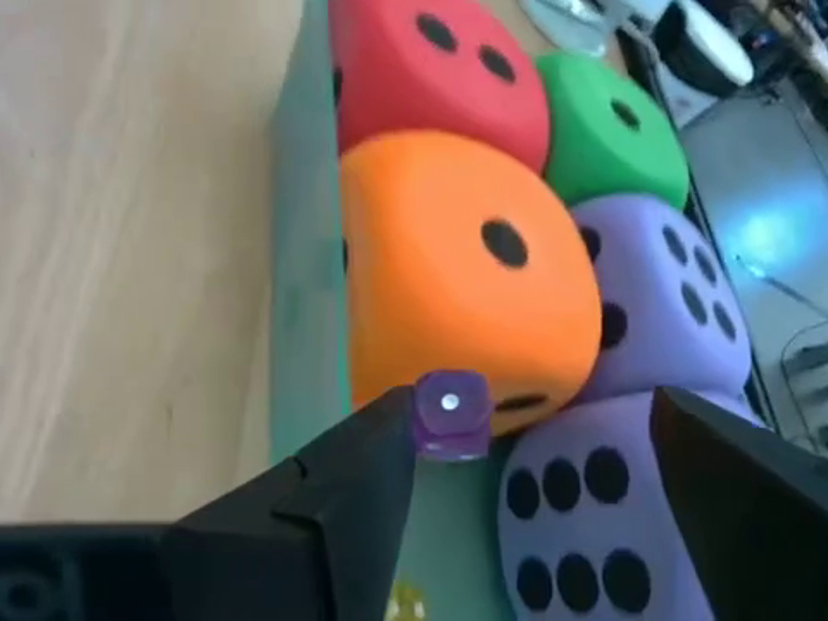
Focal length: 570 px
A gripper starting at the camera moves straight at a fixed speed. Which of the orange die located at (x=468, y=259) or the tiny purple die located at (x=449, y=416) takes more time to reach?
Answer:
the orange die
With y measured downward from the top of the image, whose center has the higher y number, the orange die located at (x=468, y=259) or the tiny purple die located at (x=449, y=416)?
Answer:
the tiny purple die
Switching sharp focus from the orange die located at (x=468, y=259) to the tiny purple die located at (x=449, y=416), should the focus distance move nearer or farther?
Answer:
nearer
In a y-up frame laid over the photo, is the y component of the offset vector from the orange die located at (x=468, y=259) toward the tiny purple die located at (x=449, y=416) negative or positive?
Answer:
negative
